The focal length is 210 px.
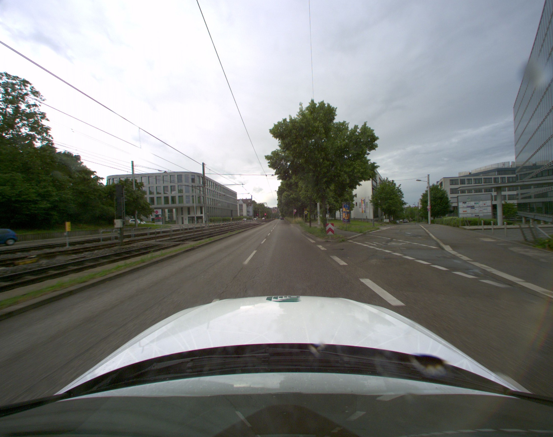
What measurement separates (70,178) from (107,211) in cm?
925

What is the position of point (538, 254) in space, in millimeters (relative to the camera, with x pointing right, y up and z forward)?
(8933, -1258, 7156)

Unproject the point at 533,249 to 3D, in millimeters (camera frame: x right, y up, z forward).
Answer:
(9691, -1230, 7918)

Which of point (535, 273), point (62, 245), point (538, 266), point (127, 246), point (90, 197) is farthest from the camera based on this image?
point (90, 197)

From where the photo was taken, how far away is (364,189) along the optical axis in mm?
73136

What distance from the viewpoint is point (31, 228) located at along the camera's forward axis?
883 inches

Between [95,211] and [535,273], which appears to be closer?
[535,273]

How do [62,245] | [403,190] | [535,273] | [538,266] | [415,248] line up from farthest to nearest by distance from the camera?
[403,190]
[62,245]
[415,248]
[538,266]
[535,273]

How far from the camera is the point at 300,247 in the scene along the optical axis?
10.2m

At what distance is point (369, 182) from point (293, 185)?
166 feet

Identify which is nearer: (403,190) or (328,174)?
(328,174)

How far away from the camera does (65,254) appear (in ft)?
33.9

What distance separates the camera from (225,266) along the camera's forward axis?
661 cm

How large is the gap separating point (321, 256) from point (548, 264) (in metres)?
6.46

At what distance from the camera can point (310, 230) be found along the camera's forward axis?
19118 millimetres

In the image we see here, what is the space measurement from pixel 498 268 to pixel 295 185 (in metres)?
22.0

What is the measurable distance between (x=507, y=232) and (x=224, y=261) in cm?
1889

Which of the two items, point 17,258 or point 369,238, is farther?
point 369,238

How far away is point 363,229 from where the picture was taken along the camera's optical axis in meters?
21.6

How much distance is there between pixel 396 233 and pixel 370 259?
14238mm

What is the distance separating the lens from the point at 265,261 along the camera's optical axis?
7238mm

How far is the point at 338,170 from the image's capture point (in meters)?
14.9

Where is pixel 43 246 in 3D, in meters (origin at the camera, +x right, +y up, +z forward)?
(-16.61, -2.04, 14.52)
